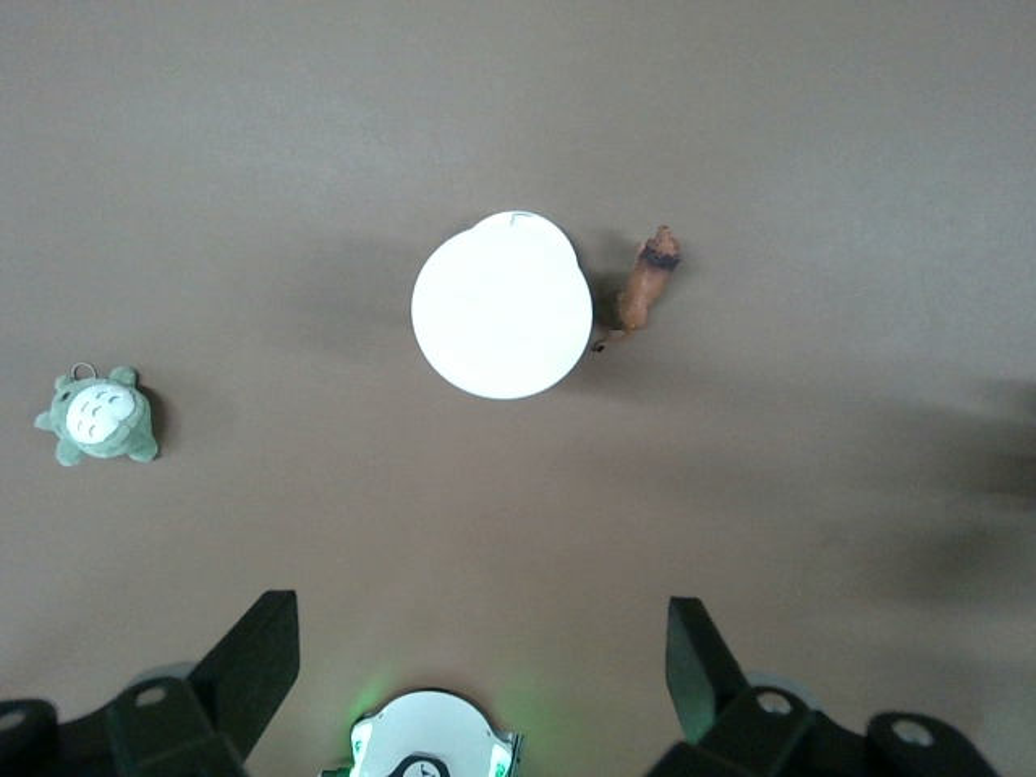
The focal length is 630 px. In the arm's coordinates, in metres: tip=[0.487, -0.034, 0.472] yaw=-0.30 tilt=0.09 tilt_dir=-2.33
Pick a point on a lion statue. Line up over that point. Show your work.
Lion statue: pixel (648, 290)
Where the gripper would land: (531, 377)
Offset right in the picture ≈ 0.108 m
Offset up in the picture ≈ 0.085 m
Picture right, in the arm's axes = (cos(yaw), sin(yaw)) = (cos(-0.30), sin(-0.30)) = (0.955, -0.296)
Picture up, in the arm's axes = (-sin(yaw), cos(yaw)) = (0.296, 0.955)
Move = offset right × picture right + offset up × picture up = 0.108 × (0.955, -0.296) + 0.085 × (0.296, 0.955) = (0.128, 0.049) m
Target = tip + move = (0.487, -0.034) + (0.128, 0.049) = (0.615, 0.015) m
Length of the move = √(0.128² + 0.049²) = 0.137 m
Lined up already (within 0.02 m)? 0.137 ≥ 0.02, so no
